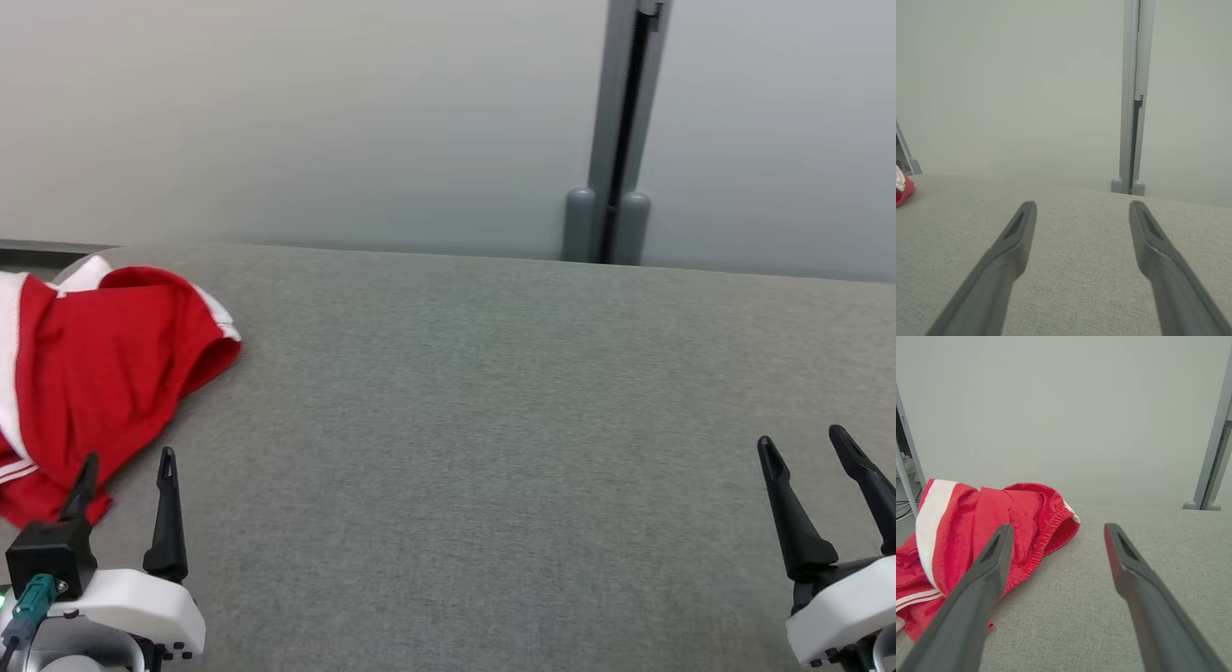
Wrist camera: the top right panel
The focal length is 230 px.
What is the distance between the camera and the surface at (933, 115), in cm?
97 cm
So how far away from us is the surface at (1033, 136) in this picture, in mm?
831 mm
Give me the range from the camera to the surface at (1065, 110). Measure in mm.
744 mm
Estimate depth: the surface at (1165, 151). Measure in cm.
67 cm
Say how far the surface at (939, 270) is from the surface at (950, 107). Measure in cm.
77 cm
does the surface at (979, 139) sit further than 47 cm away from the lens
Yes
